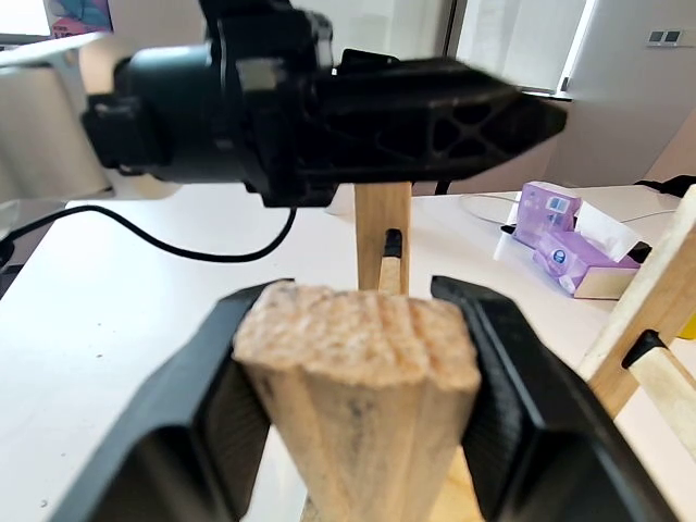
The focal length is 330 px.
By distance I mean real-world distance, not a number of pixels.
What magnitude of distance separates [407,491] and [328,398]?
0.04 m

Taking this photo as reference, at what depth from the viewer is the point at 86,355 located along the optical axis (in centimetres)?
31.8

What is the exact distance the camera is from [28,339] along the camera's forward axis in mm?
326

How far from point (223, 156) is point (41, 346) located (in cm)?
34.4

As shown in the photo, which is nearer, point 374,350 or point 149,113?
point 374,350

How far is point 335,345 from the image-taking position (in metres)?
0.07

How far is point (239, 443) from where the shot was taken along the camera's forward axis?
0.211 feet

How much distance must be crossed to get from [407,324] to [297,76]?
0.289ft

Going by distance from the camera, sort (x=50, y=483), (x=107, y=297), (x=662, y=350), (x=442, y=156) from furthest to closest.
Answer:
1. (x=107, y=297)
2. (x=50, y=483)
3. (x=662, y=350)
4. (x=442, y=156)

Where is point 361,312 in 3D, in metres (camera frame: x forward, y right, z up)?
(0.072, 0.002, -0.008)

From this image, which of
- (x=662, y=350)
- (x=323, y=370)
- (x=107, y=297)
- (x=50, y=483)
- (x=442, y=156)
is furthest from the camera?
(x=107, y=297)

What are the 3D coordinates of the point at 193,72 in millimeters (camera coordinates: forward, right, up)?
(112, -55, 69)

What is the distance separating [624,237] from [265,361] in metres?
0.58

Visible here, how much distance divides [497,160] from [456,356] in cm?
6.5

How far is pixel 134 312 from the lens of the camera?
1.232 feet

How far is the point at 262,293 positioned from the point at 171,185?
0.10 meters

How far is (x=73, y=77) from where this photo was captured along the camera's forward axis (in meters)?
0.11

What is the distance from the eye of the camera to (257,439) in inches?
2.80

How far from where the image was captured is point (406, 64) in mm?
103

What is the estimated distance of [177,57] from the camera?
0.12 meters

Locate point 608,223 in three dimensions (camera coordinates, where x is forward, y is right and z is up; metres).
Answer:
(0.498, 0.383, 0.079)

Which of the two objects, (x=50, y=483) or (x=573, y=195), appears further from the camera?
(x=573, y=195)

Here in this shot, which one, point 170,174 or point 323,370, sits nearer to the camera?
point 323,370
